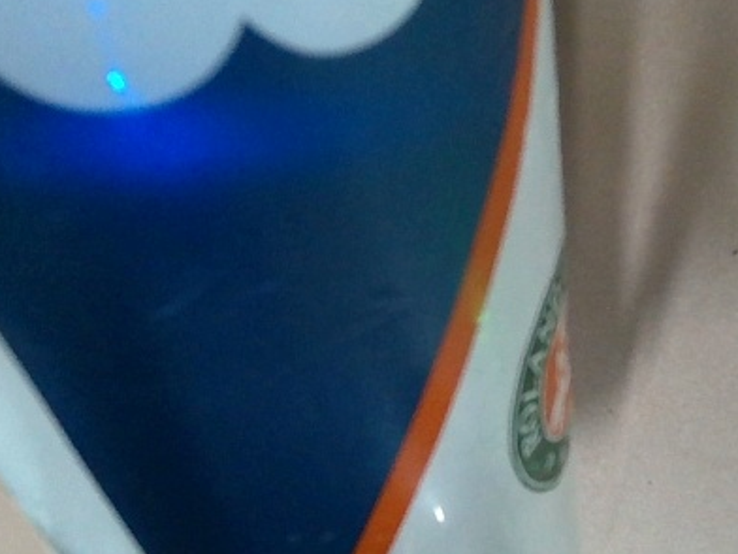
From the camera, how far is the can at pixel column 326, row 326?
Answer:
Estimated at 0.074 metres.
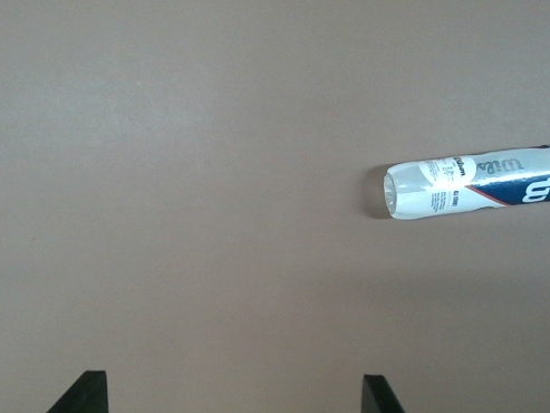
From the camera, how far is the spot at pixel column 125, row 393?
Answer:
Estimated at 0.645 metres.
